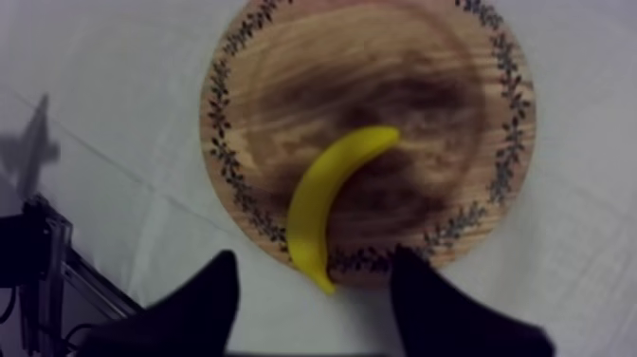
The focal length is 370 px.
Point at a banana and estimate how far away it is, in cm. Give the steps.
Pixel: (332, 195)
Opposite edges: (302, 271), (362, 128)
Size in pixels = √((362 − 302)² + (271 − 128)²) = 155 px
True size ≈ 12.4 cm
Depth = focal length × true size / size in pixels = 370 × 12.4 / 155 = 29.6 cm
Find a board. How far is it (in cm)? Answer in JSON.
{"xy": [380, 95], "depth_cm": 30.9}
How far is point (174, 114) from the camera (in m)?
0.351
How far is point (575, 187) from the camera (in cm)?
27.8
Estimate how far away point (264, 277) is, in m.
0.335
